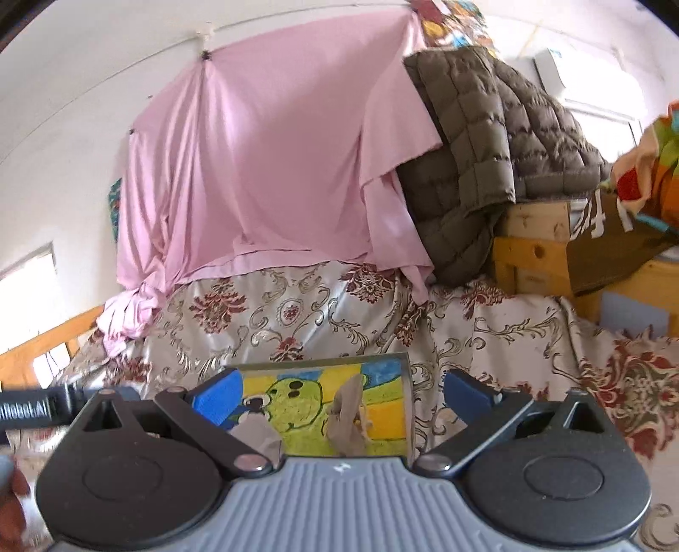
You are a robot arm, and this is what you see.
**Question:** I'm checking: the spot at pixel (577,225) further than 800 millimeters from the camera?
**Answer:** no

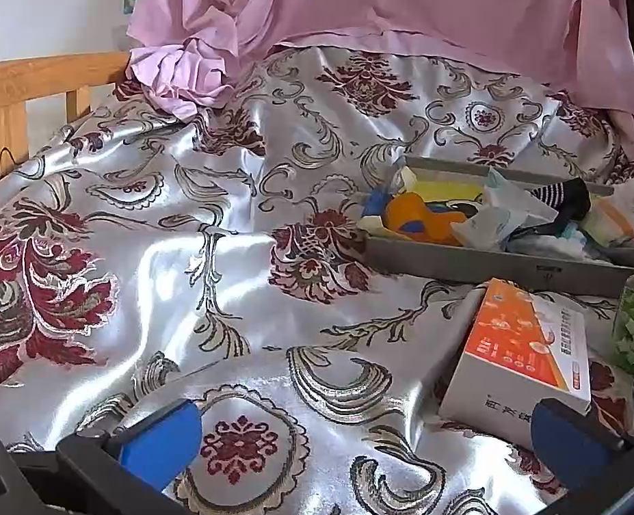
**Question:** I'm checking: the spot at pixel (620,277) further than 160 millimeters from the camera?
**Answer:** yes

